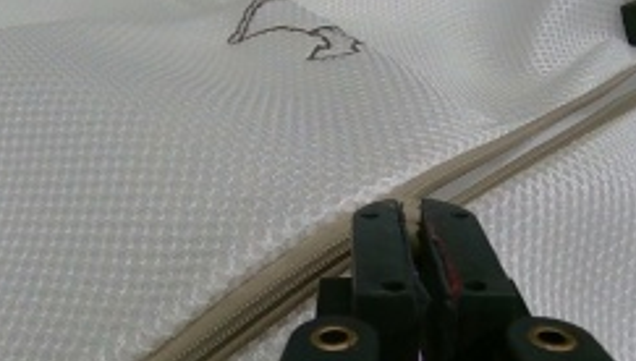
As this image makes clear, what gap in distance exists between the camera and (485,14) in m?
0.337

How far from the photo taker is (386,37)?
0.325 meters

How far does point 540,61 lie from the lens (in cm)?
31.2

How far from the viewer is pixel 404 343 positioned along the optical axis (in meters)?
0.077

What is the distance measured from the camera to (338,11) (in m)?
0.327

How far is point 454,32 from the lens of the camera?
1.092ft
